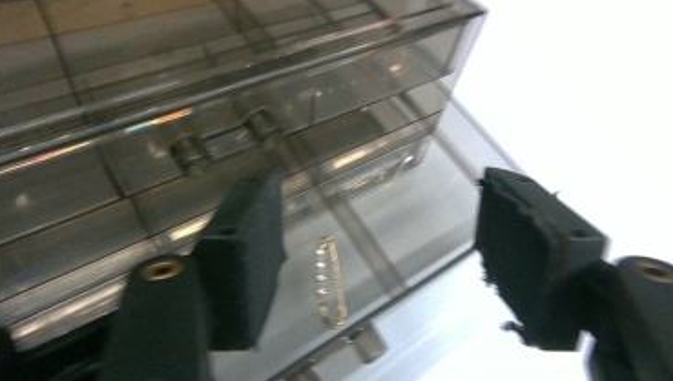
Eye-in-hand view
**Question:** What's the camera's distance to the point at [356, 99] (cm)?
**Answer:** 16.1 centimeters

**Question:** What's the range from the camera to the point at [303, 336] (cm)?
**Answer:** 18.1 centimeters

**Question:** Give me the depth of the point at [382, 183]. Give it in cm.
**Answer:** 23.3 centimeters

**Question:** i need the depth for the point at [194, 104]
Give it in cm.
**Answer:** 11.7 centimeters

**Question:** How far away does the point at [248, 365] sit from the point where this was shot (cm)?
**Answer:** 17.1 centimeters

